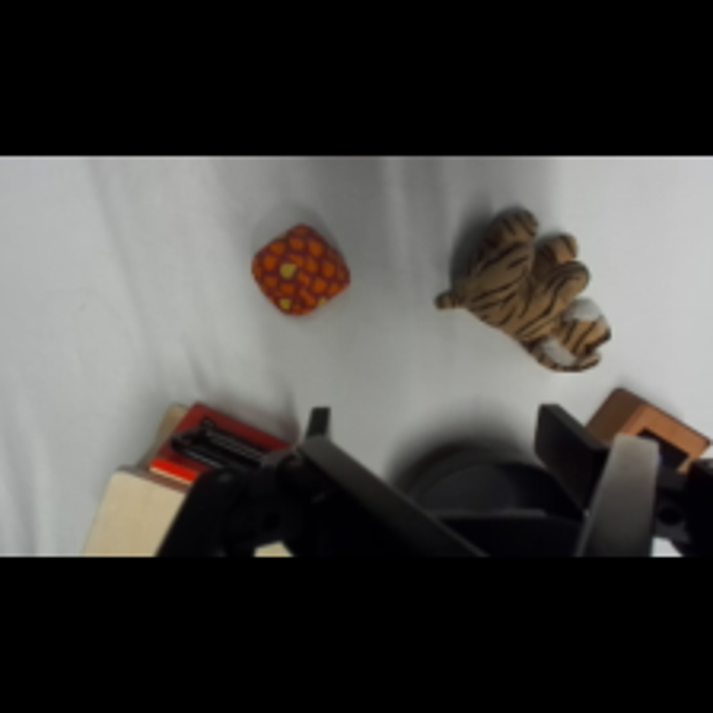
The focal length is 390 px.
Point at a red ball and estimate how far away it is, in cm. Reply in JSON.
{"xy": [300, 268], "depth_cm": 26.8}
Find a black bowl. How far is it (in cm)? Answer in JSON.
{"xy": [479, 482], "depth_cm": 39.2}
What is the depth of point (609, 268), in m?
0.341
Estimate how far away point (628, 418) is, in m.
0.350
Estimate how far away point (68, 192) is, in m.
0.296
